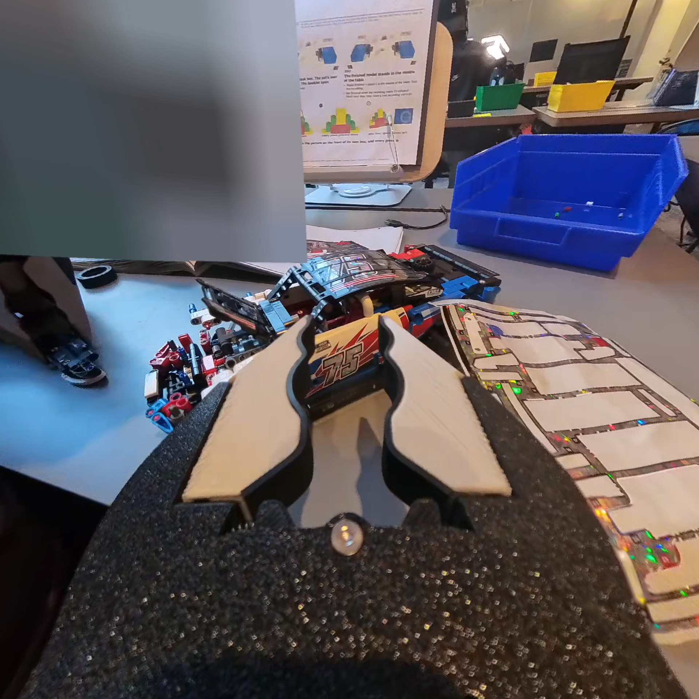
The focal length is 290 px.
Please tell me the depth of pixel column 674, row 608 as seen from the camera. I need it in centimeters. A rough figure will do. 12 cm
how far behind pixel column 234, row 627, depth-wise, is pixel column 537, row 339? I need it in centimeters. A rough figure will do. 18 cm
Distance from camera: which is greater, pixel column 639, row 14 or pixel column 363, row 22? pixel column 639, row 14
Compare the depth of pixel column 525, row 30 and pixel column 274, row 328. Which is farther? pixel column 525, row 30
